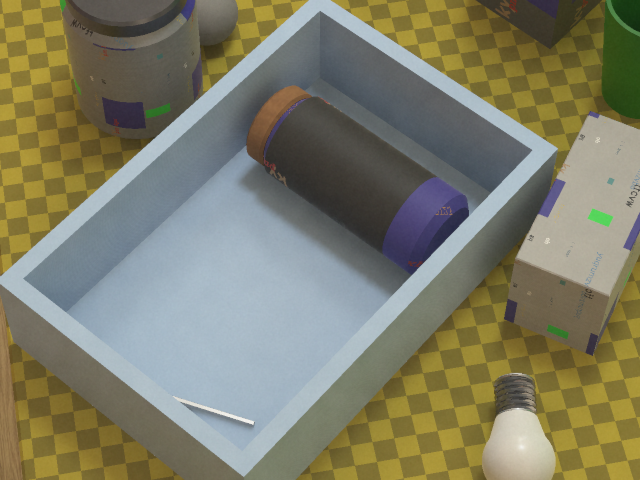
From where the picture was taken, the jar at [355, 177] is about 43.9 inches away.
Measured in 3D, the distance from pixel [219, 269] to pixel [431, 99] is 7.0 inches.
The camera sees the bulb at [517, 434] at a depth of 40.8 inches.
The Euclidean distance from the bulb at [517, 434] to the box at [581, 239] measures 5.1 inches.
